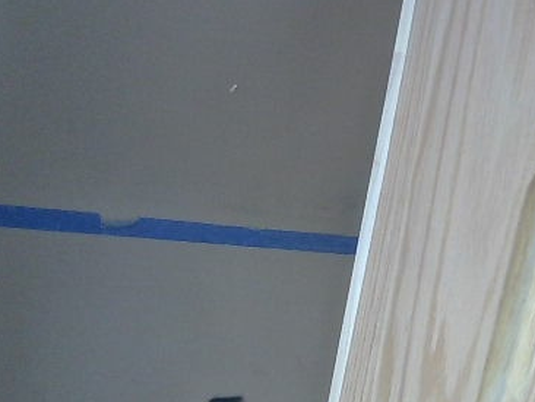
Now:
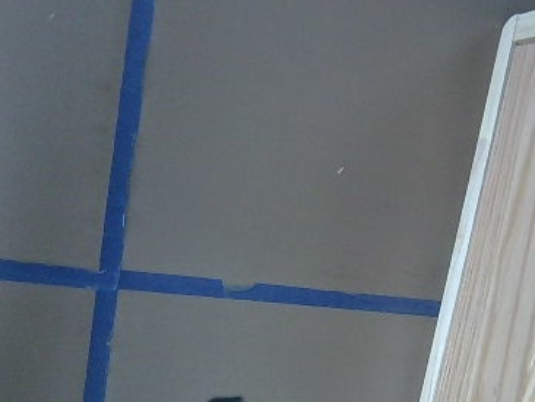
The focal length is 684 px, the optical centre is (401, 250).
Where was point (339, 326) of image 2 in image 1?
[242, 266]
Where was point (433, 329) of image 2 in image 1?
[350, 266]
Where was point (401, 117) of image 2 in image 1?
[302, 27]
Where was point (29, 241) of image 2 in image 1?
out of view
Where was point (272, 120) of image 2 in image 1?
[148, 28]
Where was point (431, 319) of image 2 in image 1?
[345, 256]
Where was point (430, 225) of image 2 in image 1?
[341, 152]
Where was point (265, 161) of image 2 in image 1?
[142, 76]
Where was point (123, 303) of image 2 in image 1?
out of view
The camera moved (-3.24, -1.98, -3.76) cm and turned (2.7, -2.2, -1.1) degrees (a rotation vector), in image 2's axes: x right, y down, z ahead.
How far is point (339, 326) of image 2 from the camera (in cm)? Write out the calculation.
In image 1: (242, 266)
Lens distortion: small
With the camera's turn undone = (242, 266) rotated by (-2.7, 2.2, 1.1) degrees = (269, 295)
Disparity in x = 269 - 339 = -70 px
Pixels from centre = 269 - 401 = -132 px
Depth = (focal length * move right - pixels from centre * move ahead) / disparity = (684 * (-3.24) - (-132) * (-3.76)) / (-70) = (-2216.16 - 496.32) / (-70) = -2712.48 / (-70) = 38.7 cm
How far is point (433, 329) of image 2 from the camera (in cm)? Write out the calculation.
In image 1: (350, 266)
Lens distortion: small
With the camera's turn undone = (350, 266) rotated by (-2.7, 2.2, 1.1) degrees = (376, 298)
Disparity in x = 376 - 433 = -57 px
Pixels from centre = 376 - 401 = -25 px
Depth = (focal length * move right - pixels from centre * move ahead) / disparity = (684 * (-3.24) - (-25) * (-3.76)) / (-57) = (-2216.16 - 94) / (-57) = -2310.16 / (-57) = 40.5 cm
